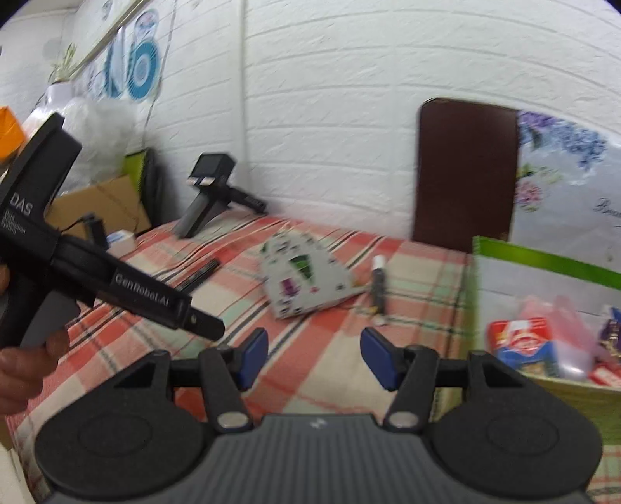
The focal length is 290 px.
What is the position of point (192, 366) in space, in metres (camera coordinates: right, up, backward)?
(-0.040, -0.032, -0.083)

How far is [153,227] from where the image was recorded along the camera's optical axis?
694mm

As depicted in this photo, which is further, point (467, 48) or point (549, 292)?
point (467, 48)

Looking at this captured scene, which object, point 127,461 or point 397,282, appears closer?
point 127,461

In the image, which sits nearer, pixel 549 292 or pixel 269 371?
pixel 269 371

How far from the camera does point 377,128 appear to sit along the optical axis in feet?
1.469

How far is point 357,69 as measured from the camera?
0.415 meters

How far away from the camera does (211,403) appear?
61 millimetres

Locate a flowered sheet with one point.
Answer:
(567, 175)

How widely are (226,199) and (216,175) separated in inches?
2.54

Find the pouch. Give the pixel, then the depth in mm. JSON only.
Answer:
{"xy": [303, 277], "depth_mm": 307}

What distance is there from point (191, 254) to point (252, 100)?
0.355 m

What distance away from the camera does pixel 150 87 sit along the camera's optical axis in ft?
2.094

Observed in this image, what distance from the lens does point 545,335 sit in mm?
179

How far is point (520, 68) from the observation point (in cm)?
28.4

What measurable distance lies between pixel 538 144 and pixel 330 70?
0.376 metres

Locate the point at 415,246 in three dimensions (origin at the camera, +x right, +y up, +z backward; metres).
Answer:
(0.158, 0.034, -0.453)

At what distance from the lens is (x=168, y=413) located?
0.174 ft

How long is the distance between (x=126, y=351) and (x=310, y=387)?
18.8cm
